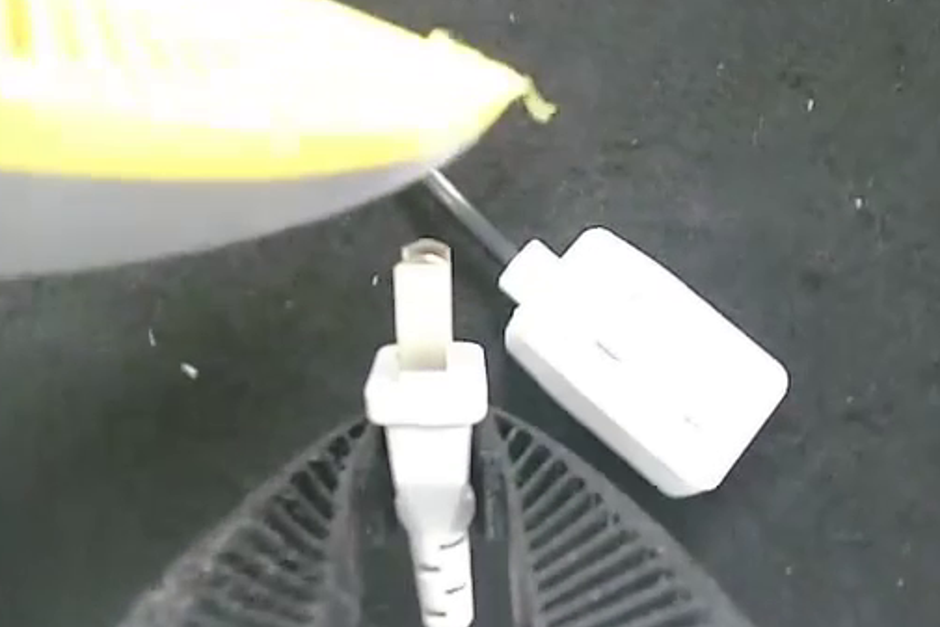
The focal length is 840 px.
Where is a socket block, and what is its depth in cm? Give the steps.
Location: (650, 356)
Opposite edges: (516, 255), (746, 447)
Size in pixels = sqrt((746 - 516)**2 + (447 - 255)**2) = 300 px
Physical size ~ 5.7 cm
Depth = focal length * physical size / size in pixels = 840 * 5.7 / 300 = 16.0 cm
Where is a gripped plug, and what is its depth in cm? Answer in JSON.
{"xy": [423, 382], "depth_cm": 11.4}
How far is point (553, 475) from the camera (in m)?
0.111
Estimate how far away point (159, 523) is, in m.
0.157
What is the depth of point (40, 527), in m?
0.154
